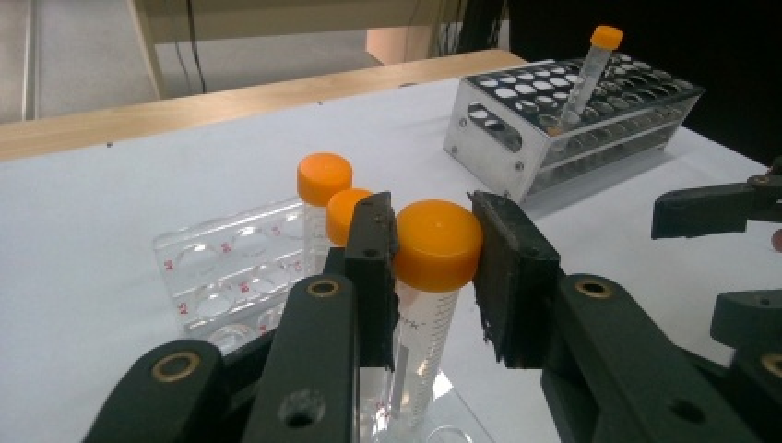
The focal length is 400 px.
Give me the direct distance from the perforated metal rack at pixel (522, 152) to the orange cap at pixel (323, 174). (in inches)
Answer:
8 in
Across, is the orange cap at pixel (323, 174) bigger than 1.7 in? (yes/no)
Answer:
No
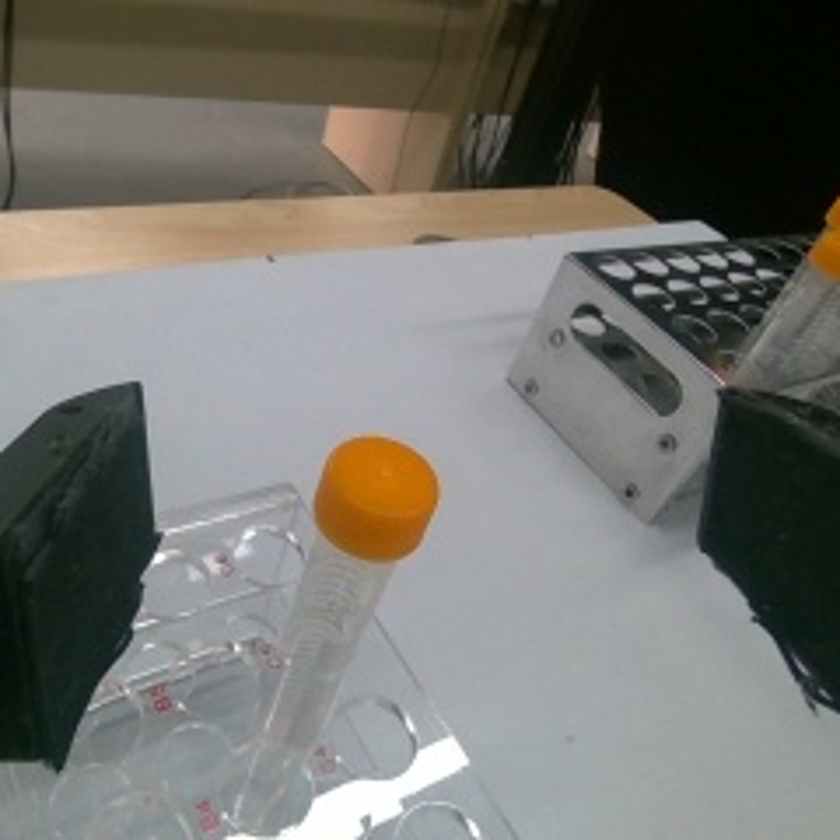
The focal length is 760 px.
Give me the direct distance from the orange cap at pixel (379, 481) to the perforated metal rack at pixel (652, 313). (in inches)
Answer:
9 in
